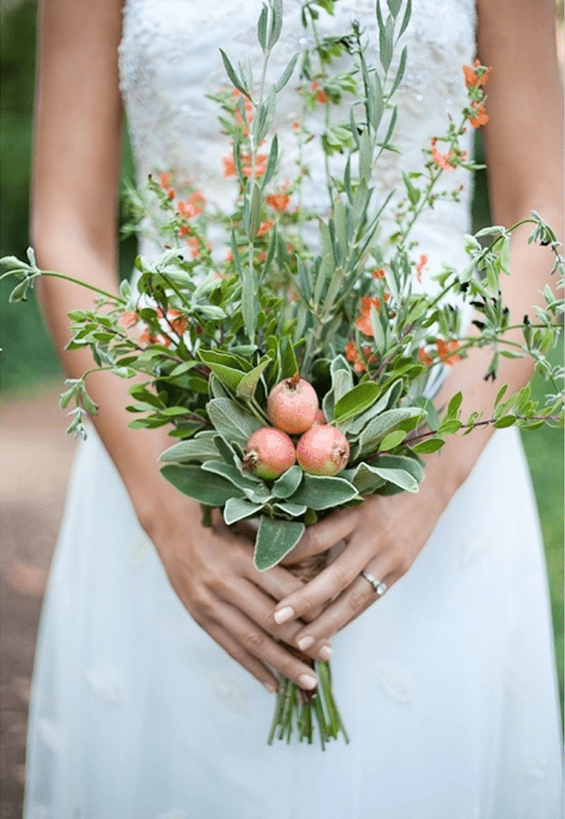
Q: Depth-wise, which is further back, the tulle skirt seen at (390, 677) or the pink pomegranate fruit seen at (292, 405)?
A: the tulle skirt
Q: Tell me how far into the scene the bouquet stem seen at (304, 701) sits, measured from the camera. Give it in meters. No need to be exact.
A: 0.94m
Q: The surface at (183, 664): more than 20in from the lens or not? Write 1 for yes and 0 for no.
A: 1
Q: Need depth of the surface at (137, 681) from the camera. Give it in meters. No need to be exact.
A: 1.10m
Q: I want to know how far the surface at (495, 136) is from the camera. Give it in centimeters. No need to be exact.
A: 109cm
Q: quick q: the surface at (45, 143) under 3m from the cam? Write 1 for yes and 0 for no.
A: 1
